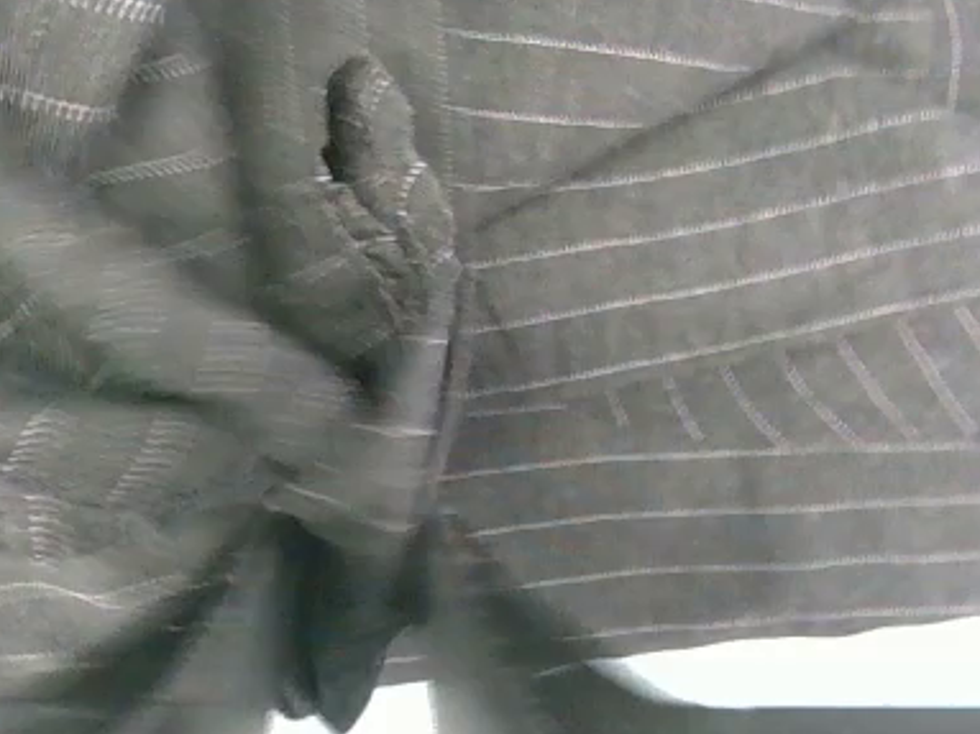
Measured left/right from the fingertips, the cloth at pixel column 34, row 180 sits 0.041 m to the left.
